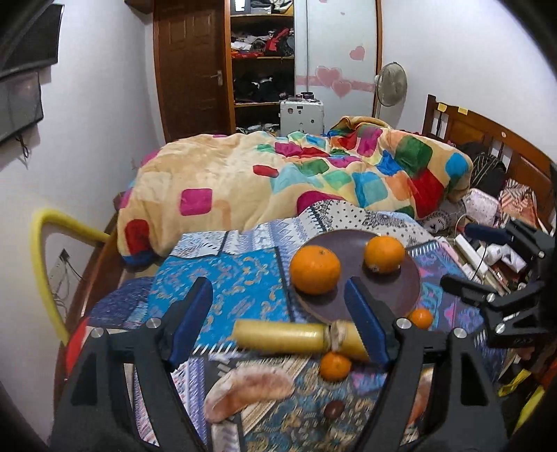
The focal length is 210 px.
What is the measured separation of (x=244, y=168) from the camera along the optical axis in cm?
63.7

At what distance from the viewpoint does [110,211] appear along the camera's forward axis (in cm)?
125.0

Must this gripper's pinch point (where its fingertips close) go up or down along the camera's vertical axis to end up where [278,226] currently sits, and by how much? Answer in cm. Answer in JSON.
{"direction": "up", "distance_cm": 2.9}

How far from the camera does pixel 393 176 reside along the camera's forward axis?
636 mm

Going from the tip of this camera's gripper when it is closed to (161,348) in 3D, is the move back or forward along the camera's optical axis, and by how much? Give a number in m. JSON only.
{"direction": "back", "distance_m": 0.071}

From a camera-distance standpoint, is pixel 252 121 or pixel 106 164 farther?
pixel 252 121

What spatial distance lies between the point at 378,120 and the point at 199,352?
121.1 cm

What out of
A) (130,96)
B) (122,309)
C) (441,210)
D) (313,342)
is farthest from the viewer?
(130,96)

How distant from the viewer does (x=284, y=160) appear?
0.79 metres

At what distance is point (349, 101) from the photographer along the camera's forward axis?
1.83 metres

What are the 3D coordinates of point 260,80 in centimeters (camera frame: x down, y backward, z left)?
(-147.3, -182.5, 18.7)

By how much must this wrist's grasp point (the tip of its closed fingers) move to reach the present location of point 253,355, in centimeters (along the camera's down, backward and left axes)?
(11.8, -8.3, 2.9)

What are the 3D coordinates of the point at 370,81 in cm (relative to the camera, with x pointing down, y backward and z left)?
(-147.9, -170.1, -94.0)

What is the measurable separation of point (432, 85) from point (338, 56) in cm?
93.5

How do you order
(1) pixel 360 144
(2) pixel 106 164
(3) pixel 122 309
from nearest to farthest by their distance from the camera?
1. (3) pixel 122 309
2. (1) pixel 360 144
3. (2) pixel 106 164

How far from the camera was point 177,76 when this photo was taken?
6.033ft

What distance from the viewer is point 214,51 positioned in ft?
5.77

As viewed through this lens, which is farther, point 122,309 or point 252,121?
point 252,121

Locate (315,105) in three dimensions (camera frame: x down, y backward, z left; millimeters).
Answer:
(-945, -1500, -286)

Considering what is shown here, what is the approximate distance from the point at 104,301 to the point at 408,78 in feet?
7.77

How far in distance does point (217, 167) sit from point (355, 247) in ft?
1.70

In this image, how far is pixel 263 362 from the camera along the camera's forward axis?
8.13 inches

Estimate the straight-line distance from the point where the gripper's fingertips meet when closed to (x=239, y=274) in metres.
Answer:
0.20

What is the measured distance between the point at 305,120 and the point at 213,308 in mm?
1640

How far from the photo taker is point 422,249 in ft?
1.09

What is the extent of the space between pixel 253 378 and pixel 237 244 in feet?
1.05

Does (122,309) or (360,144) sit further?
(360,144)
